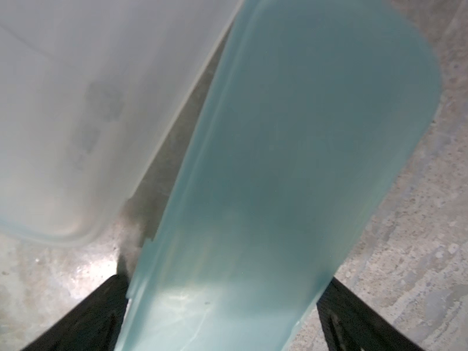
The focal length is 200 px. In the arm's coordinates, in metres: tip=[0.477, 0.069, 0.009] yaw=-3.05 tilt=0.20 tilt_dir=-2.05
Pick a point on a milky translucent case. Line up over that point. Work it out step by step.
Milky translucent case: pixel (22, 106)
Spot straight below the gripper: (214, 275)
Error right in the picture ≈ -0.069 m
Error up in the picture ≈ 0.077 m
Picture right, in the arm's axes = (cos(yaw), sin(yaw)) = (cos(-3.05), sin(-3.05)) = (-0.996, -0.091)
Picture up, in the arm's axes = (-sin(yaw), cos(yaw)) = (0.091, -0.996)
Move = error right * picture right + error up * picture up = -0.069 * (-0.996, -0.091) + 0.077 * (0.091, -0.996) = (0.076, -0.070) m
New position = tip + move = (0.477, 0.069) + (0.076, -0.070) = (0.553, -0.001) m
Distance to move = sqrt(0.076^2 + (-0.070)^2) = 0.103 m
Already lined up (within 0.02 m)? 0.103 >= 0.02, so no
